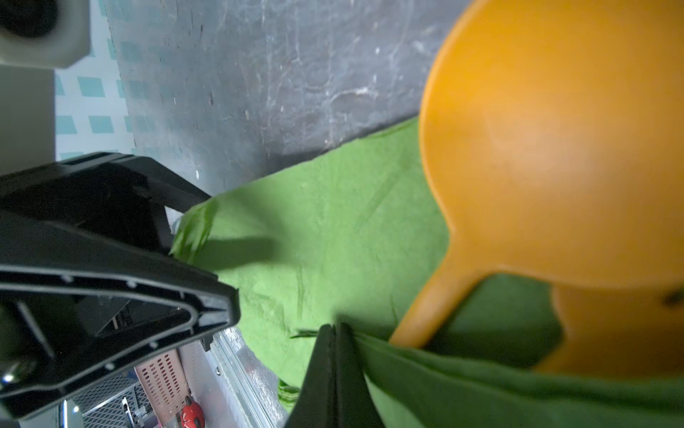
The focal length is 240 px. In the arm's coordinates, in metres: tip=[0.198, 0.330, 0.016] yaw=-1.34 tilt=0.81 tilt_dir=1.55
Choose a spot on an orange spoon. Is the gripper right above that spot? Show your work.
Orange spoon: at (571, 192)
Going straight down, the gripper lands at: (333, 342)
Gap right in the image ~ 0.056 m
Gap up in the image ~ 0.066 m
Image right, in the arm's axes = (cos(yaw), sin(yaw)) = (cos(-1.34), sin(-1.34)) = (0.229, -0.973)
Image up, in the arm's axes = (-sin(yaw), cos(yaw)) = (0.973, 0.229)
Move = gap right * image right + gap up * image up = 0.056 * (0.229, -0.973) + 0.066 * (0.973, 0.229) = (0.077, -0.039) m
Goal = tip + move = (0.198, 0.330) + (0.077, -0.039) = (0.275, 0.291) m
Distance to move = sqrt(0.077**2 + (-0.039)**2) = 0.086 m
Lined up (within 0.02 m)? 0.086 >= 0.02, so no
